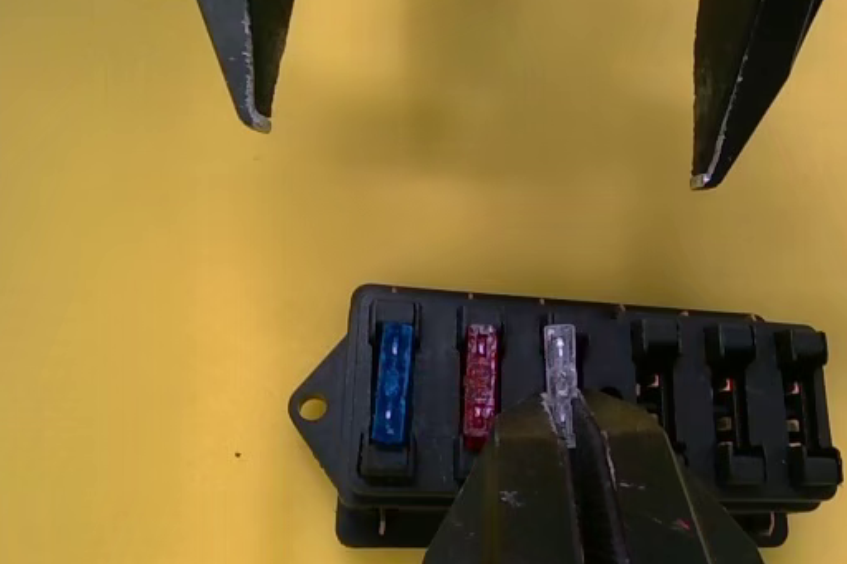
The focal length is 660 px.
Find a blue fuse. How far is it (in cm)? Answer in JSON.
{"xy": [396, 341], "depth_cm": 11.1}
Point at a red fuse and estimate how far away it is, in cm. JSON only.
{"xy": [480, 368], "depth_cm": 11.4}
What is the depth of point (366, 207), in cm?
14.0
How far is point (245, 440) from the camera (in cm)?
12.2
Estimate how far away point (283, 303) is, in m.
0.13
